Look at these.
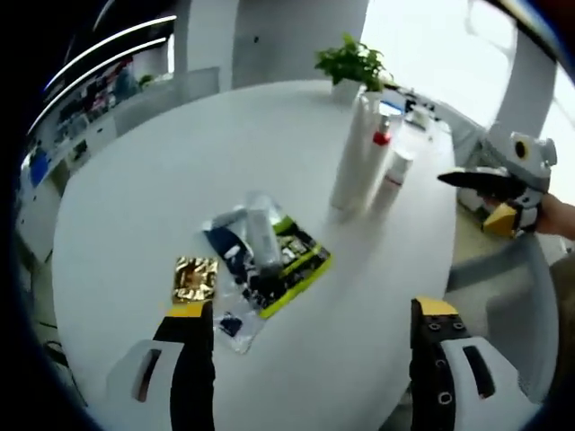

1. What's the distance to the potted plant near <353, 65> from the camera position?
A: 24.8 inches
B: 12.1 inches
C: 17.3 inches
A: 24.8 inches
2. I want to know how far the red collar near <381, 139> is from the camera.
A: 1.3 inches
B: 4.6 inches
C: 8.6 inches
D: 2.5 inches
C: 8.6 inches
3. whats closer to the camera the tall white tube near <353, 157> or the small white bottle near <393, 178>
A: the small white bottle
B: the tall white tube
B: the tall white tube
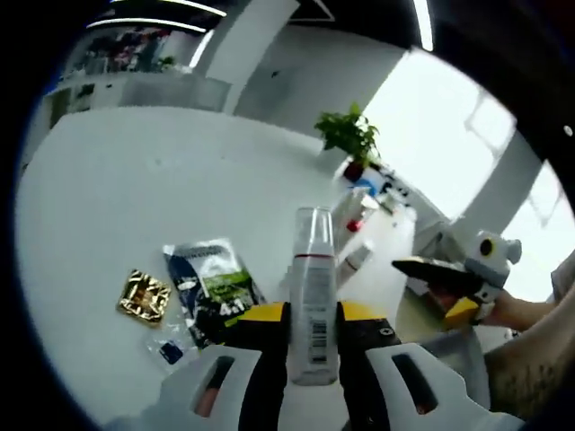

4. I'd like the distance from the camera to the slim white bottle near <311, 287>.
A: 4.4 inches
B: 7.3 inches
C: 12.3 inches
A: 4.4 inches
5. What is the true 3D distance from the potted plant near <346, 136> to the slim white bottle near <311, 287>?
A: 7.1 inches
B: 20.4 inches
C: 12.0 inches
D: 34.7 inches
D: 34.7 inches
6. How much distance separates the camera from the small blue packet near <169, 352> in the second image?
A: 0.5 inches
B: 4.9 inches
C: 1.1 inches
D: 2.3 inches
B: 4.9 inches
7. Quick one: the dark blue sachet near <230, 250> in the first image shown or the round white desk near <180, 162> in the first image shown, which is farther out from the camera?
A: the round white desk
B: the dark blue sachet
A: the round white desk
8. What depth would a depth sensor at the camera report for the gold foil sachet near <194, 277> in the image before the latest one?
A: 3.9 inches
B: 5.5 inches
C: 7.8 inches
C: 7.8 inches
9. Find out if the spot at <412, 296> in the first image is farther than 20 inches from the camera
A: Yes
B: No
B: No
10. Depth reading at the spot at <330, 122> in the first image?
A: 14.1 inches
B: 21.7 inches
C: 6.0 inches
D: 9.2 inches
B: 21.7 inches
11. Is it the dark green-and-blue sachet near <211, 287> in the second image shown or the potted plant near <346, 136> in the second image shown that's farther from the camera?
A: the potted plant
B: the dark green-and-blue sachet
A: the potted plant
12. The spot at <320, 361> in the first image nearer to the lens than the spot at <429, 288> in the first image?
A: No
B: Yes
B: Yes
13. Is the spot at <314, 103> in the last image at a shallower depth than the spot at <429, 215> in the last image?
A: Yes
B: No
B: No
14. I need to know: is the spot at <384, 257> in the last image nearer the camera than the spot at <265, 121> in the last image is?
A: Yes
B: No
A: Yes
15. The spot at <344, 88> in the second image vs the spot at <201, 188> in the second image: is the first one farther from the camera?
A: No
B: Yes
B: Yes
